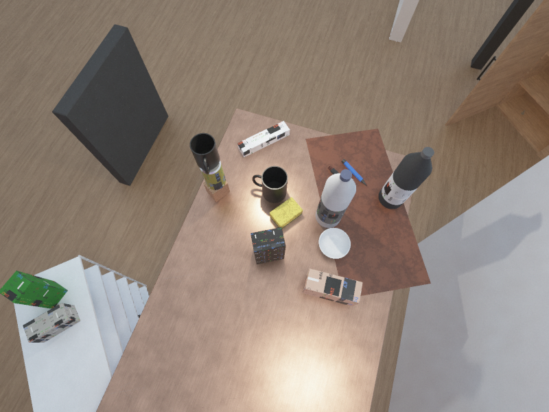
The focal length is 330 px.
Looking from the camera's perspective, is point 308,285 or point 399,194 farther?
point 399,194

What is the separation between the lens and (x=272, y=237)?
3.156ft

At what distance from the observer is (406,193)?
105.0 centimetres

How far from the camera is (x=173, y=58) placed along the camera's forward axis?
2520mm

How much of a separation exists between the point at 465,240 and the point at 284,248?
2.914 feet

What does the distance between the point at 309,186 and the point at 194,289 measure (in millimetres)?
529

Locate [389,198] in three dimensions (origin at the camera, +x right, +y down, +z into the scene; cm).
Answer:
(38.3, -2.6, 111.2)

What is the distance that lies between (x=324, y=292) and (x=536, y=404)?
56.0 centimetres

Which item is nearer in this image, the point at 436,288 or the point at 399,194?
the point at 399,194

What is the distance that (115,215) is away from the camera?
2043 millimetres

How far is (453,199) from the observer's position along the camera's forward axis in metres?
2.095

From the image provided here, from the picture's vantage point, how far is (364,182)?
3.930ft

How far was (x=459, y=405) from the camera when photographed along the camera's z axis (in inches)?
43.43

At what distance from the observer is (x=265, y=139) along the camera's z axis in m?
1.236

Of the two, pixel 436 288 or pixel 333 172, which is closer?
pixel 333 172

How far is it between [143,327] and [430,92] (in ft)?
7.827

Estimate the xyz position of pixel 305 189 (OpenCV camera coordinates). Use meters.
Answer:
(0.110, -0.060, 1.201)

